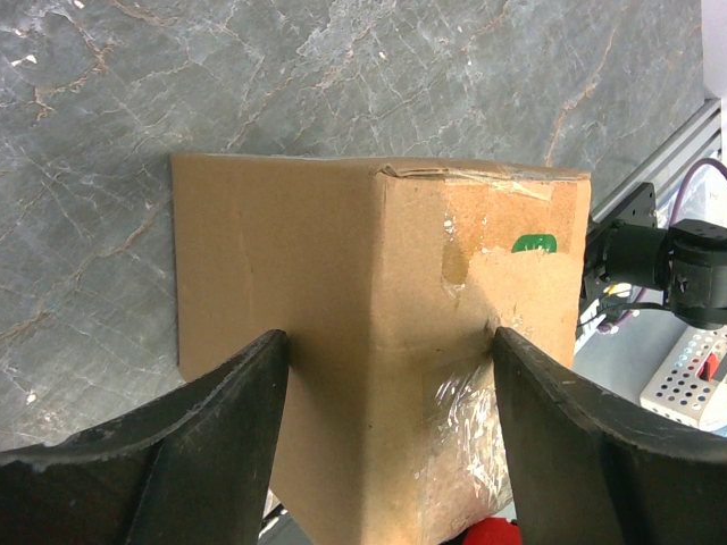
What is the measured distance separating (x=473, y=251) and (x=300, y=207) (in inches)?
1.97

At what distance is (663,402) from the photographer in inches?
24.29

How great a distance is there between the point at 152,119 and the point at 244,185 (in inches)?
4.12

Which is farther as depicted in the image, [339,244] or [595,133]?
[595,133]

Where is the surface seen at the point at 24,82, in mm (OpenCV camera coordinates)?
(-142, -80, 214)

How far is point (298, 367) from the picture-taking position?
0.491 feet

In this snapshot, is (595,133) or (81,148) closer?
(81,148)

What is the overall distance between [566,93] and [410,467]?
402 mm

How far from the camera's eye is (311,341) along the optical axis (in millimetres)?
141

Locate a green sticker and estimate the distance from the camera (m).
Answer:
(533,242), 0.146 m

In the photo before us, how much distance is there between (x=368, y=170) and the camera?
11.5 cm

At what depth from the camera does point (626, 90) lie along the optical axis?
0.484 m

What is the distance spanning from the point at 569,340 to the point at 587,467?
10.4 centimetres

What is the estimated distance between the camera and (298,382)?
150mm

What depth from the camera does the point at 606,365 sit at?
0.573 metres

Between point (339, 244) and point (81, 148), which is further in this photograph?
point (81, 148)

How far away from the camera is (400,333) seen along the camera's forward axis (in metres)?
0.122

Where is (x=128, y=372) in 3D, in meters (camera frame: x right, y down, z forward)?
(-0.122, 0.052, 0.263)

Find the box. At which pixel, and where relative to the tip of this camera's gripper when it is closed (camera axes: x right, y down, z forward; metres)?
[280,239], offset (-0.033, -0.029, 0.004)
